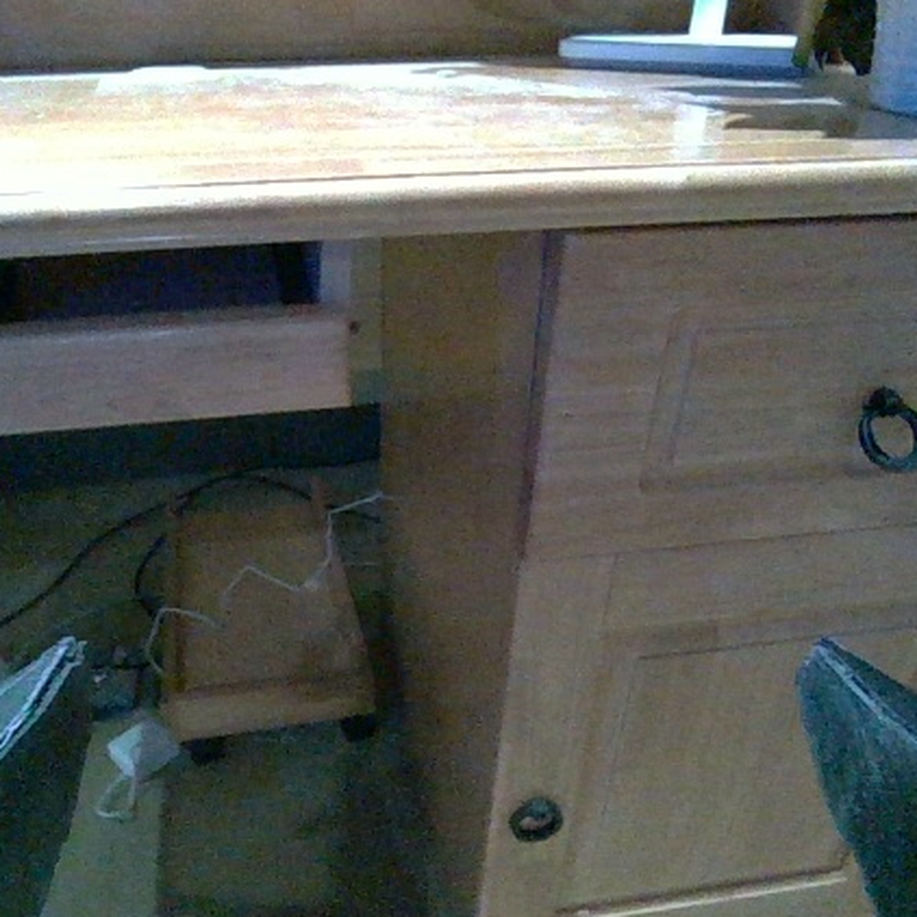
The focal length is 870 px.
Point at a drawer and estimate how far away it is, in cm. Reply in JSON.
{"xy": [802, 350], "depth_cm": 45.1}
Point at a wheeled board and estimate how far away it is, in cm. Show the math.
Location: (261, 620)
Edge pixels: (161, 621), (351, 594)
Size in the image = √((351 - 161)² + (621 - 594)²) = 192 px
Real size ≈ 24.5 cm
Depth = focal length × real size / size in the image = 870 × 24.5 / 192 = 111.0 cm
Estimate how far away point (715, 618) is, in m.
0.554
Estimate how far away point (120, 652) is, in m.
1.198
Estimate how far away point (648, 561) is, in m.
0.518
